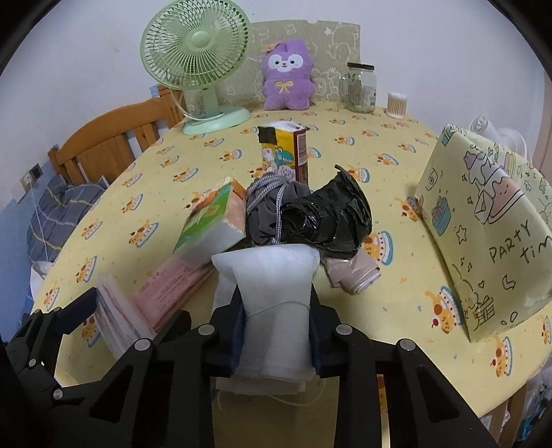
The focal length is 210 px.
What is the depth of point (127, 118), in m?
0.551
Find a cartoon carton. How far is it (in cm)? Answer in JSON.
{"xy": [283, 152], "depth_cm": 18.3}
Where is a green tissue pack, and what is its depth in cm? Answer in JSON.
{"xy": [214, 221], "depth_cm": 13.0}
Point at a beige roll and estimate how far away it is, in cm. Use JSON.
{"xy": [355, 276], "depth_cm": 13.0}
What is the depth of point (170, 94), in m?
0.499
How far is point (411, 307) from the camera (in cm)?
12.3
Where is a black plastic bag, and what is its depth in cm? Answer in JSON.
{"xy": [328, 217], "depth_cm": 12.2}
